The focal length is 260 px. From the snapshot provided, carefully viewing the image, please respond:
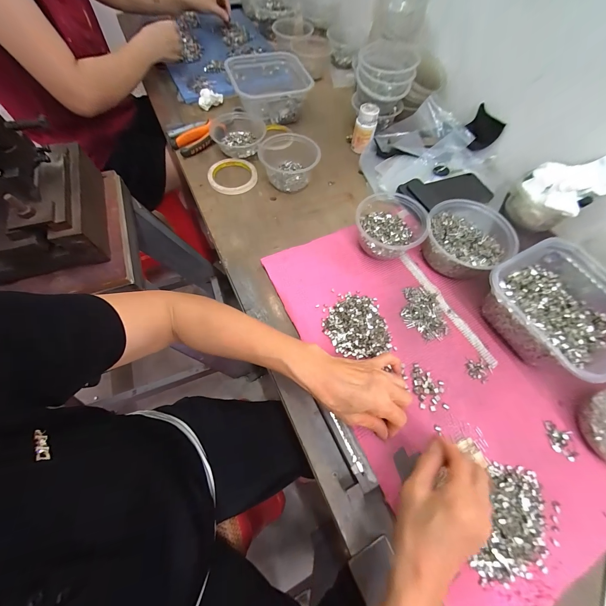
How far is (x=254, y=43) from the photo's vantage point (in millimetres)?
776

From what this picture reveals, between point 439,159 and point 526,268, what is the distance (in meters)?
0.302

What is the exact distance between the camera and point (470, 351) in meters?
0.384

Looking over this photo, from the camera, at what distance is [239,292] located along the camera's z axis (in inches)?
16.50

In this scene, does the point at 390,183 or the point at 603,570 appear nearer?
the point at 603,570

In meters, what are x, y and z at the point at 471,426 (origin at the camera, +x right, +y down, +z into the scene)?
(0.220, 0.162, 0.340)

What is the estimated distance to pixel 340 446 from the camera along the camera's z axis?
31.0 centimetres

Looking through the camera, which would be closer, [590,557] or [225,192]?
[590,557]

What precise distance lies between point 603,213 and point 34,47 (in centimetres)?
104.4

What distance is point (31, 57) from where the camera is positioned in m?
0.487

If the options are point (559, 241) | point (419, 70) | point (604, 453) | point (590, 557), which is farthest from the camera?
point (419, 70)

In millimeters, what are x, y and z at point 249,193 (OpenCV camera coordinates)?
(-106, -219, 520)

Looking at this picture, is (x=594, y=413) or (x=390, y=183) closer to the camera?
(x=594, y=413)

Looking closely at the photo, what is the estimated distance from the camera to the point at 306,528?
0.857 m

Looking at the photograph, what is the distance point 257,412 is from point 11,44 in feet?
2.770

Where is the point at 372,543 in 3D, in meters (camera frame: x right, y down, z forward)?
(0.078, 0.269, 0.290)

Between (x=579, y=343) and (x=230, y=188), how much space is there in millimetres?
619

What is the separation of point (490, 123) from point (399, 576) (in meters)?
0.767

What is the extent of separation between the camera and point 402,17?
54.0cm

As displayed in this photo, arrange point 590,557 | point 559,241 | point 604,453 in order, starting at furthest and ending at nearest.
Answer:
point 559,241
point 604,453
point 590,557

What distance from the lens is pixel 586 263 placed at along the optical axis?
373mm

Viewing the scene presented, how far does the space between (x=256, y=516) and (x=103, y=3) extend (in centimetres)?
139.9

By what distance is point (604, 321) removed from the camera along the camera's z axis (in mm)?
369
